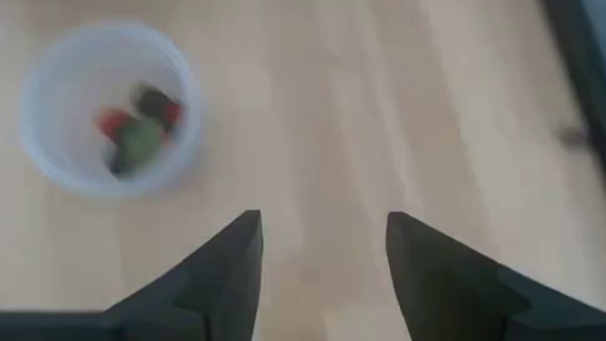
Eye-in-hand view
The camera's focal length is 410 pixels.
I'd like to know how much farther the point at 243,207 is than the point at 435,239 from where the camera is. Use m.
0.212

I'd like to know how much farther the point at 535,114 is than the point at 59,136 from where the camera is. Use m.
0.096

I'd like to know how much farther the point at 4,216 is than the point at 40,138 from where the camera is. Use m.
0.069

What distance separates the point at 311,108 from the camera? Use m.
0.321

